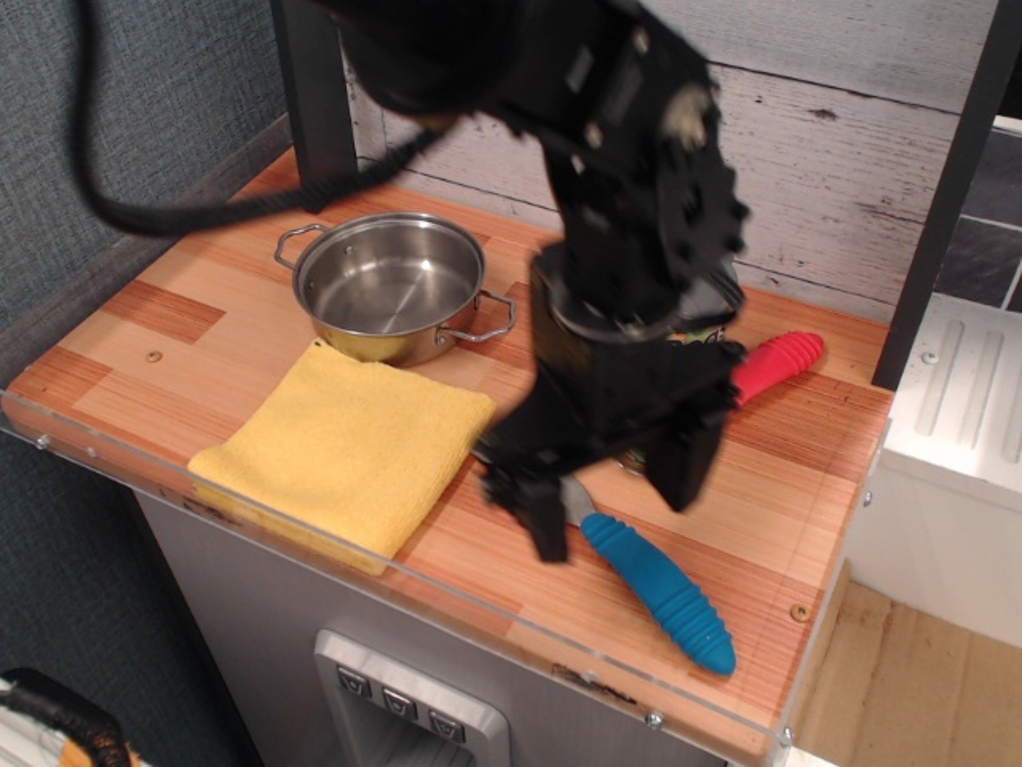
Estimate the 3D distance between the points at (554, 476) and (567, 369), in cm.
3.7
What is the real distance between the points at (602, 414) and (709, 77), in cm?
11.6
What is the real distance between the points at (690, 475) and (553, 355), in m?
0.07
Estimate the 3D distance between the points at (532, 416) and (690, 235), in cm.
8.8
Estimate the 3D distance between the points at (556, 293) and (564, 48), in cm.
10.5
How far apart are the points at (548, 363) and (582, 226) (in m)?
0.07
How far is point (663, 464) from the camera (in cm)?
37.4
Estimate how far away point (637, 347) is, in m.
0.30
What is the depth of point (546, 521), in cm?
33.5
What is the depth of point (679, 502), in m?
0.37
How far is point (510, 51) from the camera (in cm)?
17.4
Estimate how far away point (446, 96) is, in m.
0.18
